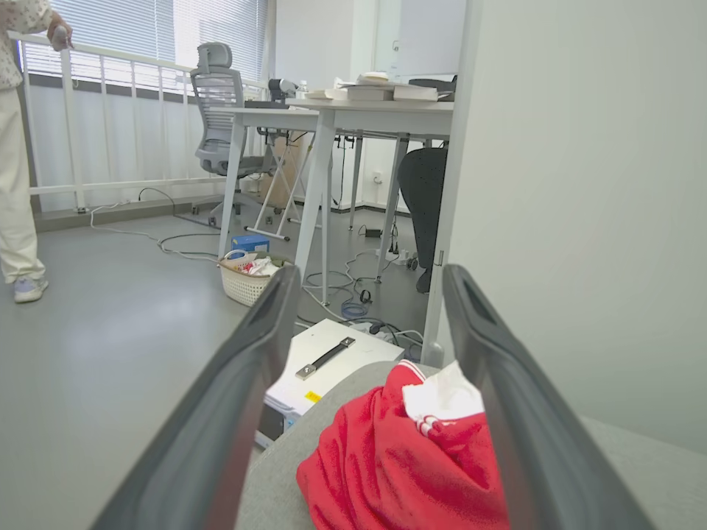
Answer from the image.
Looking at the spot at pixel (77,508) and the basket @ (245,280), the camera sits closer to the spot at pixel (77,508).
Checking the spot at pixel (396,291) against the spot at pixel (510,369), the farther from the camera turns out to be the spot at pixel (396,291).
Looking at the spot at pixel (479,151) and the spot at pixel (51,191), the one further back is the spot at pixel (51,191).
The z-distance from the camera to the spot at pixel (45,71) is 2.01 m.
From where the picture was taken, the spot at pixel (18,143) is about 1.20 m away.
